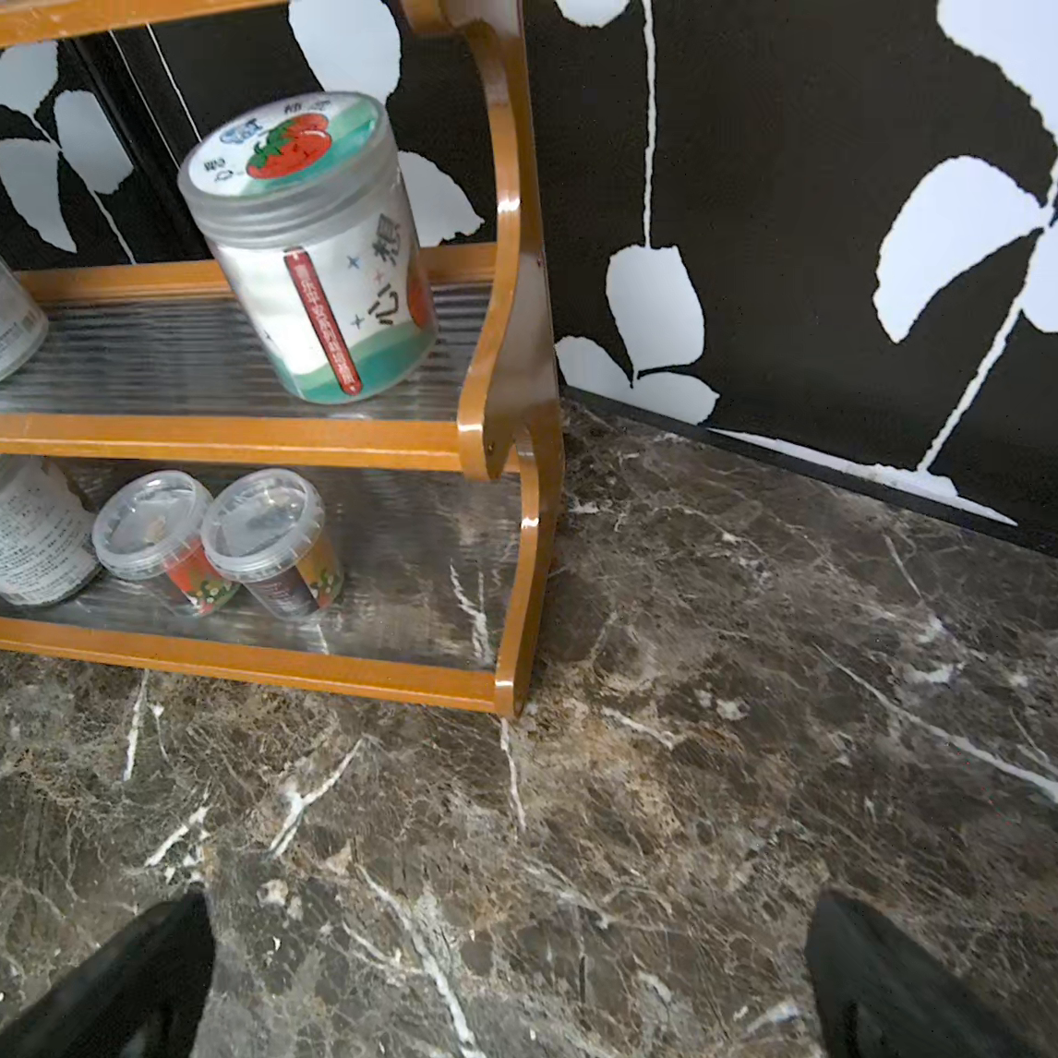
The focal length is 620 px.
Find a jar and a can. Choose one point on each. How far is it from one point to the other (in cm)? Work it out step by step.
Jar: pixel (290, 182), depth: about 22.1 cm
Can: pixel (1, 513), depth: about 38.2 cm
Offset in the image plane: about 25.2 cm
Depth offset = 38.2 - 22.1 = 16.1 cm
Distance = sqrt(offset in the image plane^2 + depth offset^2) = sqrt(25.2^2 + 16.1^2) = 29.9 cm
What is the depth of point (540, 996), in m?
0.277
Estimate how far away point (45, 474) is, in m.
0.405
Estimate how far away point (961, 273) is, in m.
0.318
